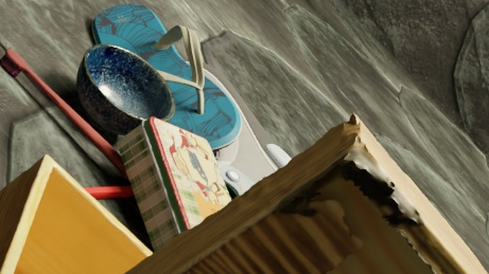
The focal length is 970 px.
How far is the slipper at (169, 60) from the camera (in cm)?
114.2
